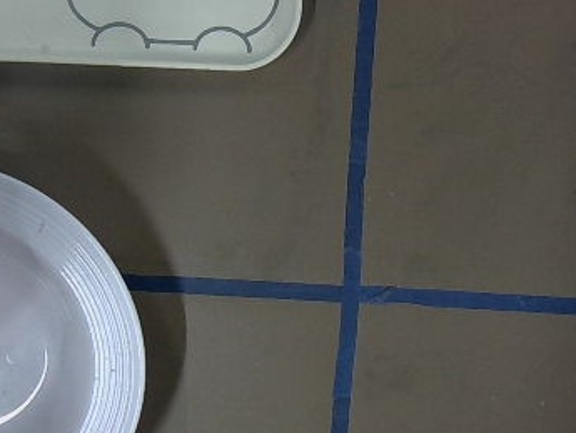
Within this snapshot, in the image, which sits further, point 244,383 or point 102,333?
point 244,383

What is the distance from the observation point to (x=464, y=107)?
1.416 ft

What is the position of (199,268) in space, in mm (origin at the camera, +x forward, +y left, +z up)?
(447, 51, -30)

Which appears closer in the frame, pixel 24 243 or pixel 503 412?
pixel 24 243

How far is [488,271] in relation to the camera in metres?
0.443

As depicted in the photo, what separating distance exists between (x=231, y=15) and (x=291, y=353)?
0.194 metres

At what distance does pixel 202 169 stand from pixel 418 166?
0.121 m

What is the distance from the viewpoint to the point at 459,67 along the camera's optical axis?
42.9 cm

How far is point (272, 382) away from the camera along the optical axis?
45.5 centimetres

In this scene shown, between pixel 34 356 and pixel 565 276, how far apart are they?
12.18 inches

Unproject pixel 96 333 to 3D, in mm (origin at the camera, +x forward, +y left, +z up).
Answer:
(426, 105, -64)

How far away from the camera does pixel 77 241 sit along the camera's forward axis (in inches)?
16.28

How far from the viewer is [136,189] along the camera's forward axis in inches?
17.41

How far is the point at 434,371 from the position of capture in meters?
0.451

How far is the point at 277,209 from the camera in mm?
442

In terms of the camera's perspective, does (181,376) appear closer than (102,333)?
No

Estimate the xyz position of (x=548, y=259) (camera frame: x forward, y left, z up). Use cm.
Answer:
(44.1, -14.9, -2.5)

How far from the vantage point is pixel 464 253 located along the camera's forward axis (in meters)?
0.442

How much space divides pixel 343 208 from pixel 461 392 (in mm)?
130

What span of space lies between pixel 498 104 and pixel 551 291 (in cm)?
11.2

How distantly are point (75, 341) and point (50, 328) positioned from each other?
19 mm
